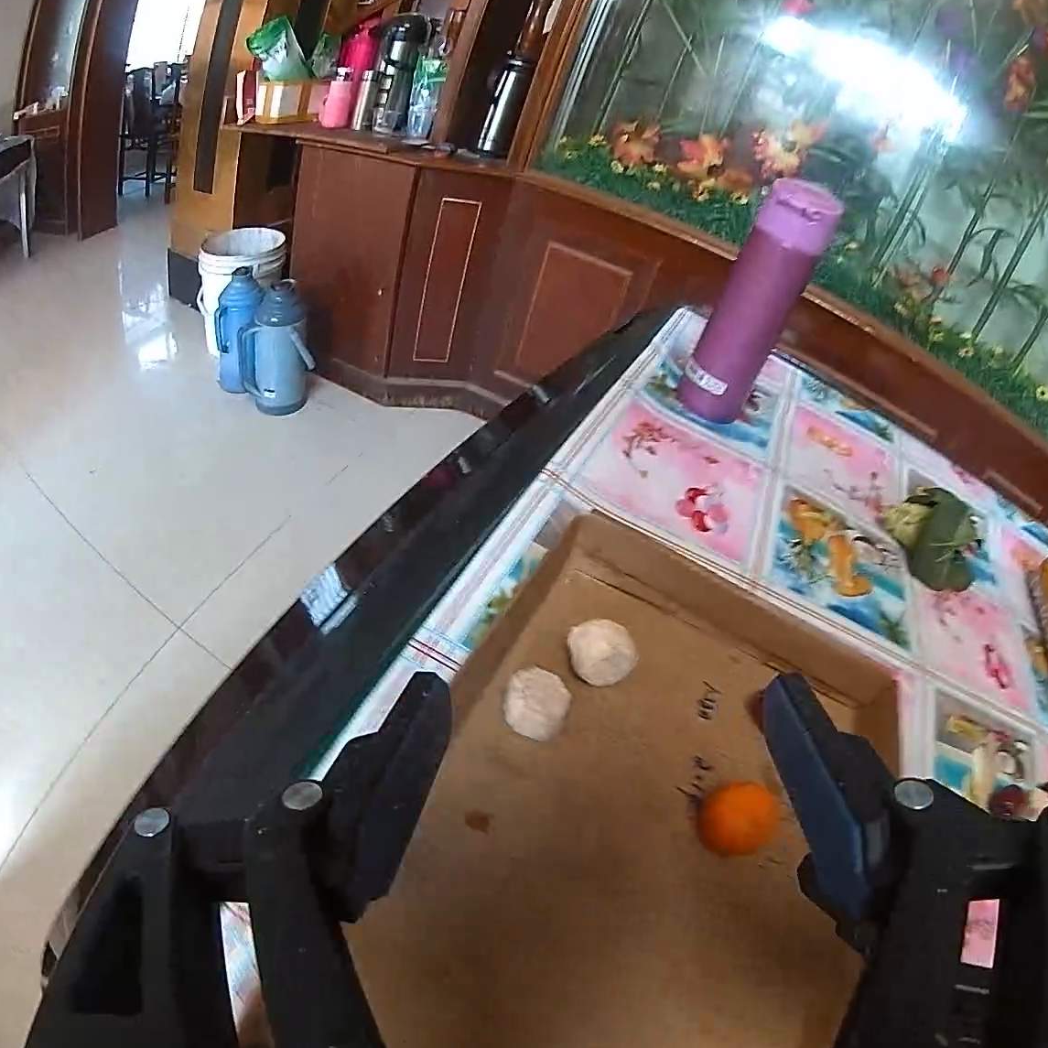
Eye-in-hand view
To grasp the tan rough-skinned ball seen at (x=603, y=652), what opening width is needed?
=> 1.2 inches.
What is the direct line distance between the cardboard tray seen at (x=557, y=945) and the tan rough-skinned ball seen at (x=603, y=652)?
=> 5.2 inches.
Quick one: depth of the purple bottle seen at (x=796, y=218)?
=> 14.2 inches.
